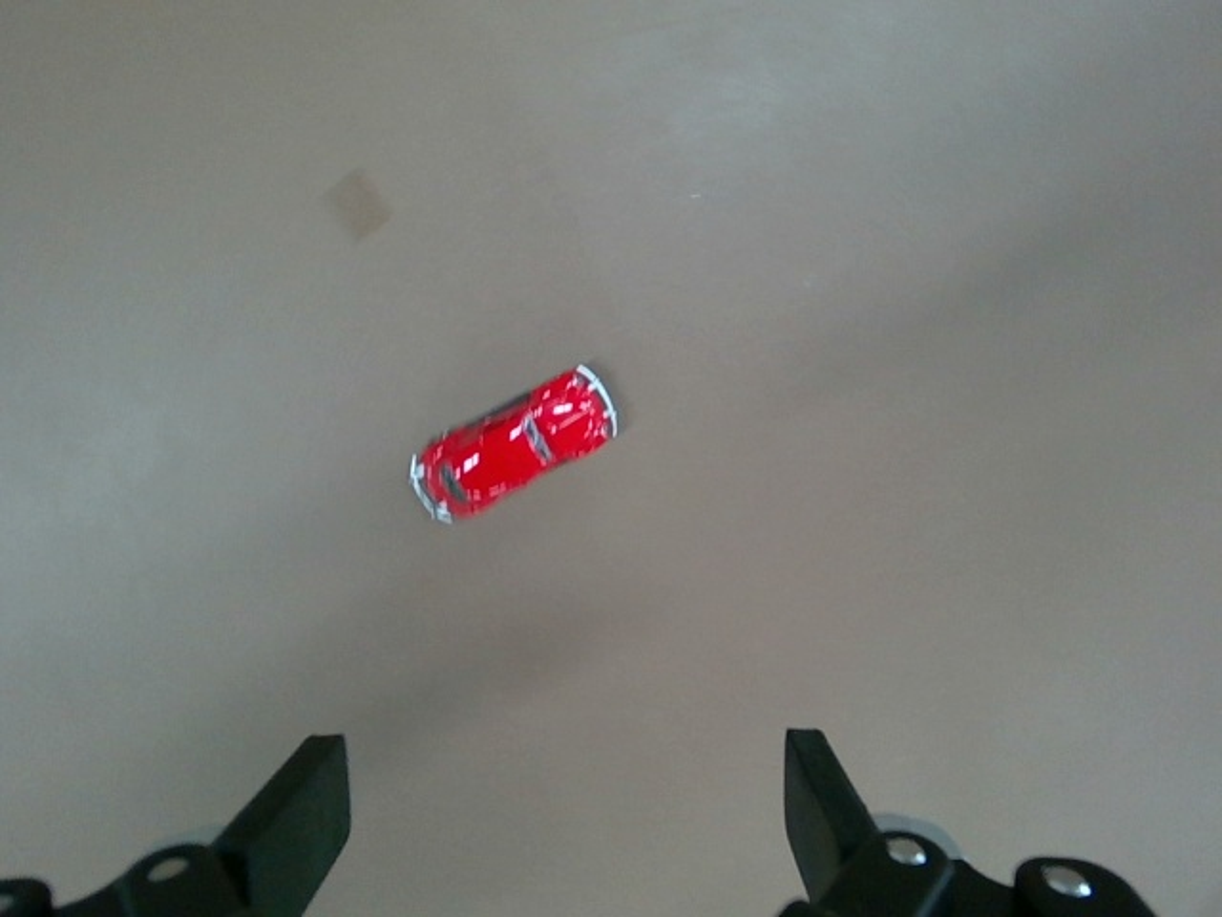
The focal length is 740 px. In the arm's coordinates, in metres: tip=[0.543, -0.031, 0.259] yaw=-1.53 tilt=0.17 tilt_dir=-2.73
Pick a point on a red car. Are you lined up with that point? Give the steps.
Red car: pixel (554, 425)
Spot straight below the gripper: (570, 464)
Offset right in the image ≈ -0.007 m
Offset up in the image ≈ 0.026 m
Image right, in the arm's axes = (cos(yaw), sin(yaw)) = (cos(-1.53), sin(-1.53)) = (0.041, -0.999)
Image up, in the arm's axes = (-sin(yaw), cos(yaw)) = (0.999, 0.041)
Move = offset right × image right + offset up × image up = -0.007 × (0.041, -0.999) + 0.026 × (0.999, 0.041) = (0.026, 0.008) m
New position = tip + move = (0.543, -0.031) + (0.026, 0.008) = (0.569, -0.023) m
Length of the move = √(0.026² + 0.008²) = 0.027 m
Lined up (within 0.02 m)? 0.027 ≥ 0.02, so no
